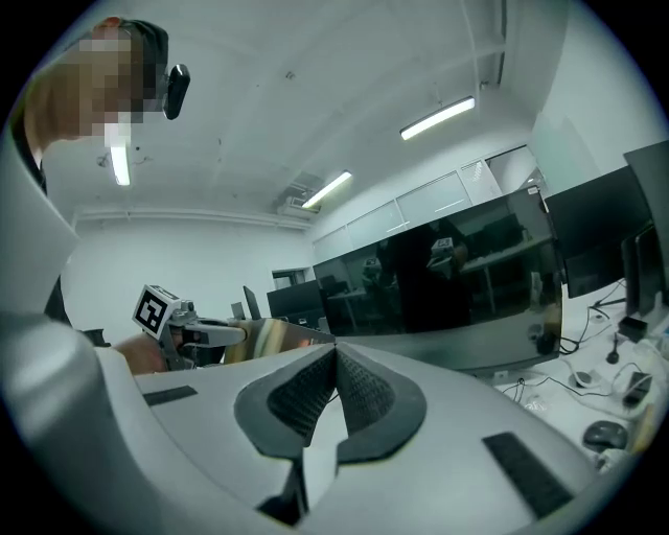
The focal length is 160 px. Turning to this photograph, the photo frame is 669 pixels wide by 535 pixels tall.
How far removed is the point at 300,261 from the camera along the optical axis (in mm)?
4005

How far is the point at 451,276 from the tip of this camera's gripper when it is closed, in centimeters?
30.6

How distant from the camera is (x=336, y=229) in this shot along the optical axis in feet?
11.844

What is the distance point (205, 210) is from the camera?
2.170 metres

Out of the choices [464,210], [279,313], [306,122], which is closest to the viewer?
[464,210]

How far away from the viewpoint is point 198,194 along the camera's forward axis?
2339 millimetres

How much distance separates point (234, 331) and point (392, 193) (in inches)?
123.39

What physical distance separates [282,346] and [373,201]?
319.4cm

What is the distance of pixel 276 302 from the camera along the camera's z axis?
1237 millimetres

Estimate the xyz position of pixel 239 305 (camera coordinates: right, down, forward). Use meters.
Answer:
(-1.398, 0.578, 2.039)

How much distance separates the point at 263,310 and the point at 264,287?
0.478 meters

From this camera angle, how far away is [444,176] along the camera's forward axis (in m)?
2.101

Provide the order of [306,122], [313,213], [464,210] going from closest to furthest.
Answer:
1. [464,210]
2. [306,122]
3. [313,213]

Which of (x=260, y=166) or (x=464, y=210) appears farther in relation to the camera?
(x=260, y=166)

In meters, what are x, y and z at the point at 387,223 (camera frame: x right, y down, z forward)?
(0.956, -0.807, 2.843)

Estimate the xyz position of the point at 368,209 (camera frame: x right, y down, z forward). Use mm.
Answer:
(646, -1143, 3060)

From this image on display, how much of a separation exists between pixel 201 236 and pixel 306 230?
2578 millimetres

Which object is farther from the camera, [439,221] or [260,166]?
[260,166]

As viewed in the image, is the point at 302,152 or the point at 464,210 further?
the point at 302,152

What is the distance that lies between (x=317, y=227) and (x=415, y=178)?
2.540 meters

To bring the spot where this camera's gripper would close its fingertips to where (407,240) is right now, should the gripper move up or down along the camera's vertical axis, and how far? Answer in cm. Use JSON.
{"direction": "up", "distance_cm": 11.0}

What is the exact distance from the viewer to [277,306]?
4.036ft

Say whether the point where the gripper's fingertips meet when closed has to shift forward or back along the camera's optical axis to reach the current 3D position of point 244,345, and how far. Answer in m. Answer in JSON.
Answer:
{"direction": "forward", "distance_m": 0.127}

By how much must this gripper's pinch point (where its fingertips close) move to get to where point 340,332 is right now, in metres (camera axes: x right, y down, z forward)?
(0.019, 0.163, 0.378)

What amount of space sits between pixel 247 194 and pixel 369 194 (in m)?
2.610

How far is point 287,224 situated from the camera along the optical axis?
141.46 inches

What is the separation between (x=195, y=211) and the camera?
2.057 metres
